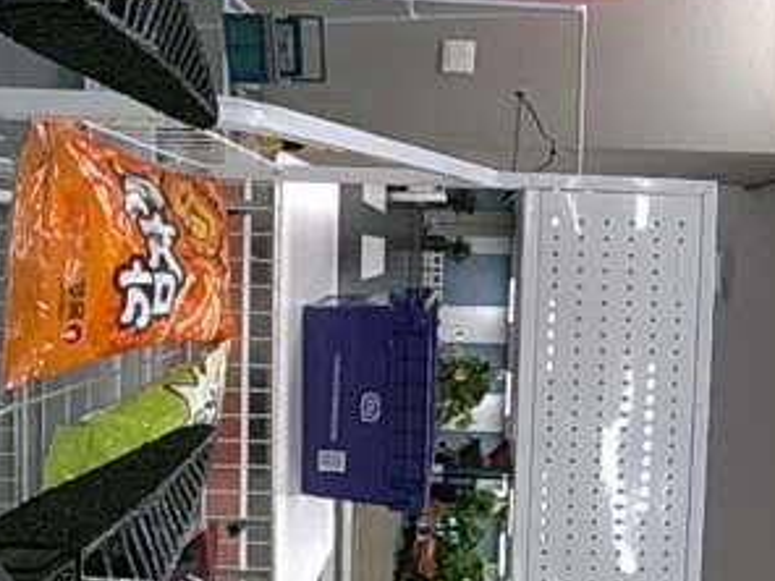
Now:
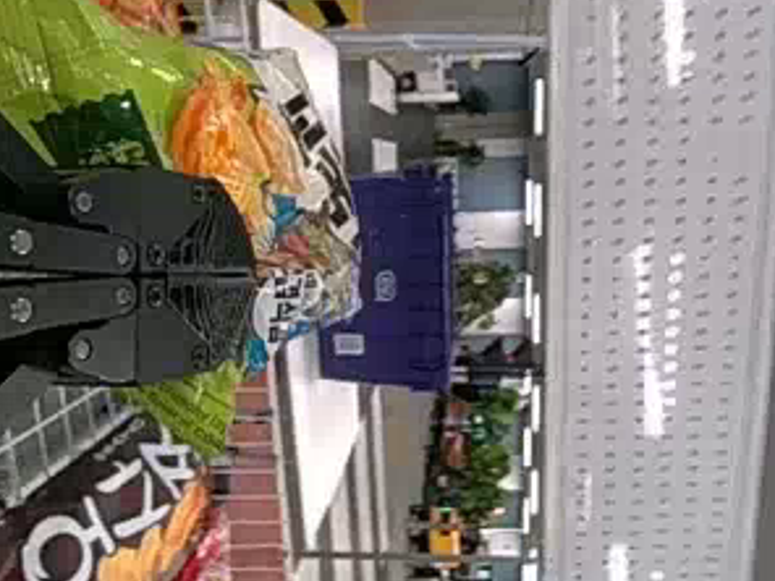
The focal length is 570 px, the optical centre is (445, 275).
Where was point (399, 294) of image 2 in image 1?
[382, 416]
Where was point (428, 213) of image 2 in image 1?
[414, 342]
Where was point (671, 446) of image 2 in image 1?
out of view
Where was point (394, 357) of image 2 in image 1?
[374, 476]
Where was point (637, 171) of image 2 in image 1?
[590, 374]
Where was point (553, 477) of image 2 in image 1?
out of view
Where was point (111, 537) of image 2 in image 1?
out of view
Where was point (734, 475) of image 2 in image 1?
out of view
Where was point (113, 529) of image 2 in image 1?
out of view
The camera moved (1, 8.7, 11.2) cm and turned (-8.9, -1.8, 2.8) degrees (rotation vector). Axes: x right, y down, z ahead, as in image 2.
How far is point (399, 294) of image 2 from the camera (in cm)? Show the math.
In image 1: (382, 416)
Lens distortion: small
Without the rotation = (382, 416) rotated by (8.9, 1.8, -2.8) degrees = (406, 327)
Disparity in y = 327 − 294 = 33 px
Pixels from centre = 327 − 275 = 52 px
Depth = (focal length × move down − pixels from centre × move ahead) ÷ disparity = (570 × 8.7 − 52 × 11.2) ÷ 33 = (4959 − 582.4) ÷ 33 = 4376.6 ÷ 33 = 132.6 cm
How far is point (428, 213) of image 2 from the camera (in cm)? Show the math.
In image 1: (414, 342)
Lens distortion: small
Without the rotation = (414, 342) rotated by (8.9, 1.8, -2.8) degrees = (433, 254)
Disparity in y = 254 − 213 = 41 px
Pixels from centre = 254 − 275 = -21 px
Depth = (focal length × move down − pixels from centre × move ahead) ÷ disparity = (570 × 8.7 − (-21) × 11.2) ÷ 41 = (4959 − (-235.2)) ÷ 41 = 5194.2 ÷ 41 = 126.7 cm
